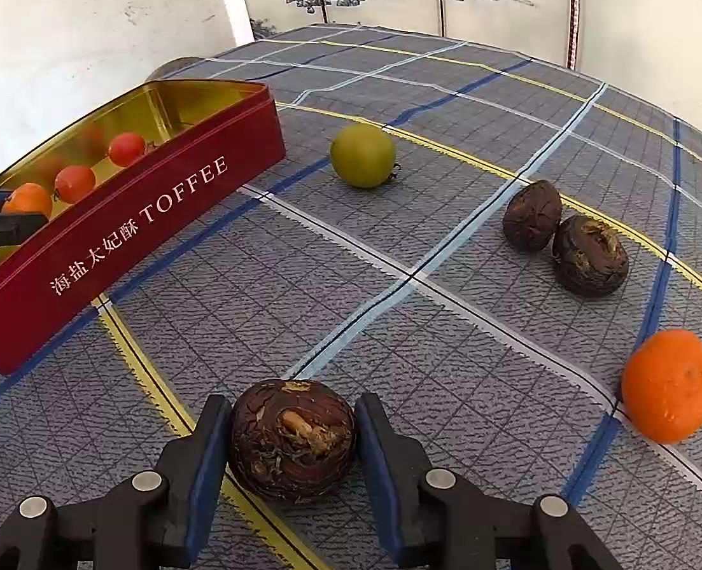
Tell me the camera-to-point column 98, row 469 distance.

11.4 cm

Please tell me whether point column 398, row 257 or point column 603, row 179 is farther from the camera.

Point column 603, row 179

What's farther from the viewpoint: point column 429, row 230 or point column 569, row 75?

Point column 569, row 75

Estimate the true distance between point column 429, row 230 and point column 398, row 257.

2.5 cm

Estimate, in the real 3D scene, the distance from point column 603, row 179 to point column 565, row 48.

66.1 cm

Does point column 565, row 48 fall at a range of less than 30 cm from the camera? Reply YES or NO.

NO

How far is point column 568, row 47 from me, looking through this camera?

62.0 cm

